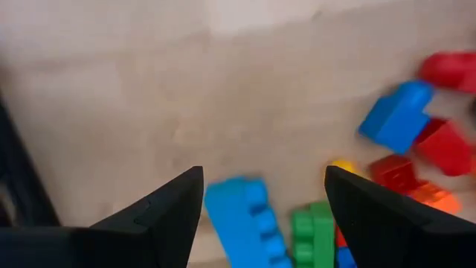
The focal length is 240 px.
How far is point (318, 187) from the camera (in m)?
0.253
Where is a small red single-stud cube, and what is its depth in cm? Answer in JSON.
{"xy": [392, 171], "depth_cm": 22.5}
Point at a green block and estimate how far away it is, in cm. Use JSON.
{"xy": [311, 219], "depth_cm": 23.5}
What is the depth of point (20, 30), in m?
0.214
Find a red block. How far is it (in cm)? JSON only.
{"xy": [440, 145], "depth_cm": 20.9}
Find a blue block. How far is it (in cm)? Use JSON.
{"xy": [240, 211], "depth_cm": 23.2}
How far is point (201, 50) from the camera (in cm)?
21.7
